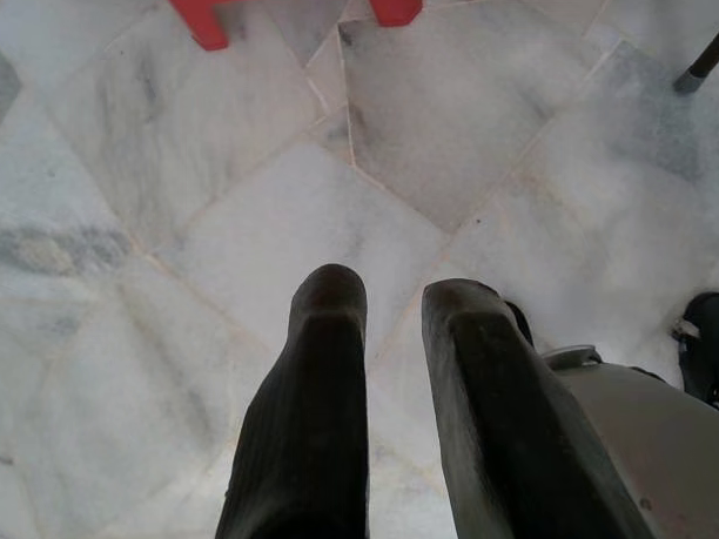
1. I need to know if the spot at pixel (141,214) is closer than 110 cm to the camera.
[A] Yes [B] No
[A] Yes
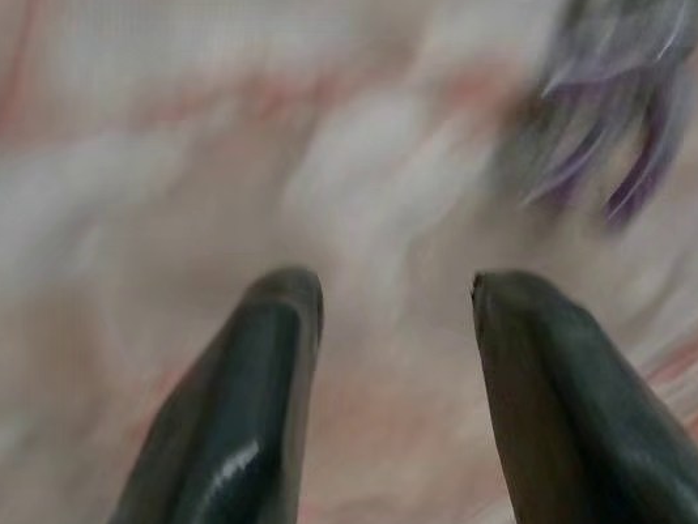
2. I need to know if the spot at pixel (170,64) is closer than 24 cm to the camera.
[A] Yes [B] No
[A] Yes
